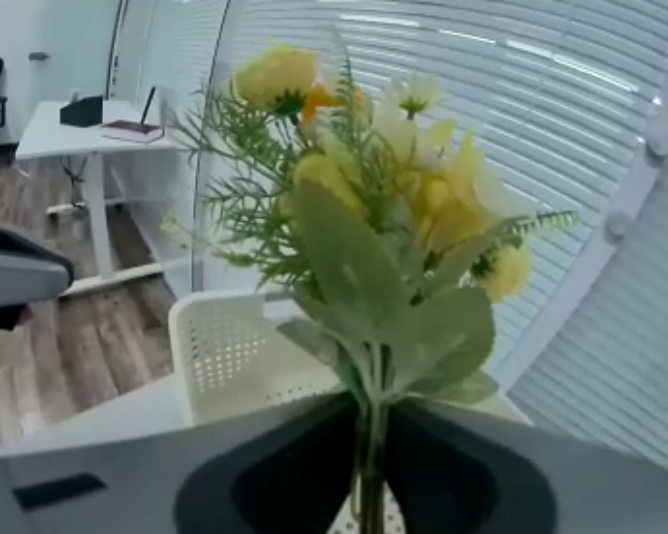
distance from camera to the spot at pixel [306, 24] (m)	0.55
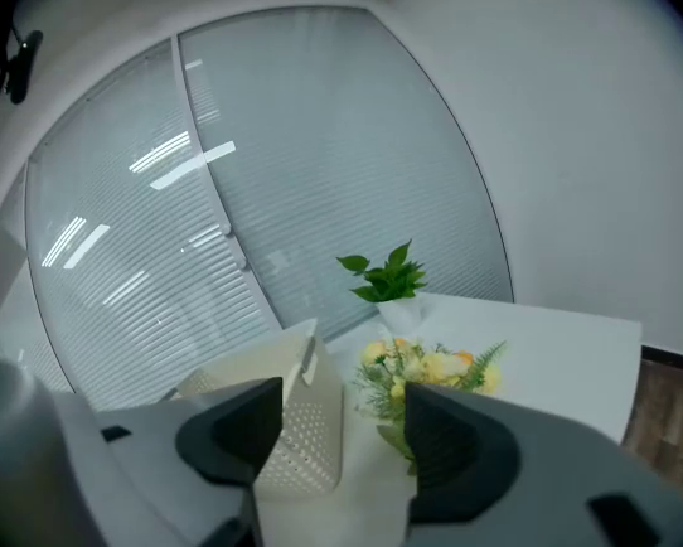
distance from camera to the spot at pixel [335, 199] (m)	0.59
